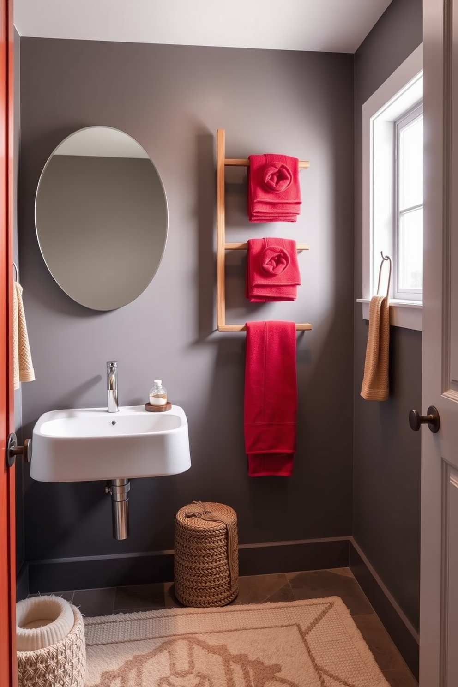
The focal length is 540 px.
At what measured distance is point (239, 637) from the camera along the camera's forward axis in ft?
6.49

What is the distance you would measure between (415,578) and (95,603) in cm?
128

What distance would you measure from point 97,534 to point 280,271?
1373mm

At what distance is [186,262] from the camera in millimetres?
2342

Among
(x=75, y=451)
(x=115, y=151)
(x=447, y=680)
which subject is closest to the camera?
(x=447, y=680)

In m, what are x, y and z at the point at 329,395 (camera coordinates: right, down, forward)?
(0.46, 0.24, 2.46)

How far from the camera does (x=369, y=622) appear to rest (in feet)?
6.83

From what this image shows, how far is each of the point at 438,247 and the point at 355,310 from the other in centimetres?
126

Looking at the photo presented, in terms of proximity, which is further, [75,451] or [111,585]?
[111,585]

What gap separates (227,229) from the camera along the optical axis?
2354 millimetres

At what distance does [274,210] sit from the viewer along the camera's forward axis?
7.38 feet

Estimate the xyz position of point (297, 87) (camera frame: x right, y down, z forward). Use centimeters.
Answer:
(30, -111, 236)

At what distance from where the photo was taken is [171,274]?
7.66ft

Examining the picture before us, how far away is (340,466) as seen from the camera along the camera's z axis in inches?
97.9

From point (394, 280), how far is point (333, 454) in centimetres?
84

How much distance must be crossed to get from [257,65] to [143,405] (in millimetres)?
1538

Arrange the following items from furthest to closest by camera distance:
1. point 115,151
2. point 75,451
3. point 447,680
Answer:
point 115,151 > point 75,451 > point 447,680

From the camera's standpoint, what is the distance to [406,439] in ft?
6.20

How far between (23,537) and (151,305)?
1.11m

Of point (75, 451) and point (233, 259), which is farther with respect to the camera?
point (233, 259)

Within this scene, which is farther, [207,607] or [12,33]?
[207,607]

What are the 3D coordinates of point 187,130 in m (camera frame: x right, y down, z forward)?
(-0.18, -0.90, 2.30)

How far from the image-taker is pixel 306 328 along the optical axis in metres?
2.35
